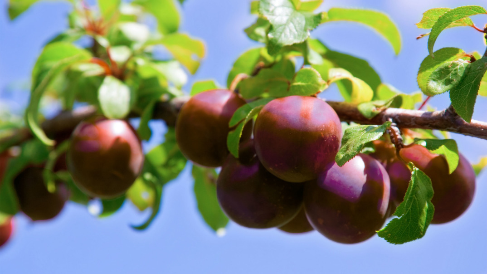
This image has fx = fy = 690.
1. Edge to edge, how wide is the plum seen at (348,200)?
about 1.8 inches
2. Whats the length of the cluster of plums seen at (309,170)
about 6.1 inches
